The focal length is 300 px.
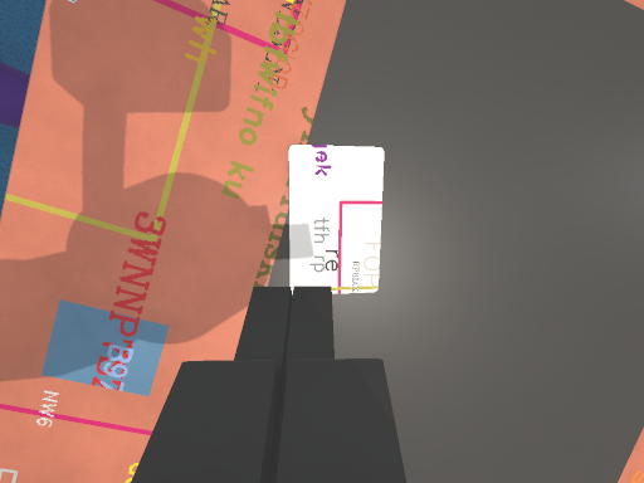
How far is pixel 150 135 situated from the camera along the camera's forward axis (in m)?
0.156

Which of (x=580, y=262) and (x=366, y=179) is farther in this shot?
(x=580, y=262)

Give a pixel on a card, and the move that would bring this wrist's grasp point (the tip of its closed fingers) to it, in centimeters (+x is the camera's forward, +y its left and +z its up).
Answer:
(335,216), offset (7.4, -1.7, 3.5)

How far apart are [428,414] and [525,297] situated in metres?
0.103

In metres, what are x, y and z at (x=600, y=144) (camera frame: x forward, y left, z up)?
(0.190, -0.175, 0.061)

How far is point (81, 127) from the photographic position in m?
0.151

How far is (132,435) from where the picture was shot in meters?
0.182

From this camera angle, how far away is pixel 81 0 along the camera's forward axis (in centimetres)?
14.2

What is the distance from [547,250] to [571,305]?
0.045 meters

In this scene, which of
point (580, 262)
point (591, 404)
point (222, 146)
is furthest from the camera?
point (591, 404)

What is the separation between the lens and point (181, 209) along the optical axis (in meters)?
0.164

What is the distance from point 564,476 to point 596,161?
0.773 ft

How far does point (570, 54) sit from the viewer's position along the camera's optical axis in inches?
7.00

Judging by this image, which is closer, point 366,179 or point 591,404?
point 366,179

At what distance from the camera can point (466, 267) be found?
192mm

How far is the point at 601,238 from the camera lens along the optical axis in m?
0.202

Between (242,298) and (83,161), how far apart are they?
108 millimetres

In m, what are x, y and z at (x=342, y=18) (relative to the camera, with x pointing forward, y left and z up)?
(0.158, -0.011, 0.117)
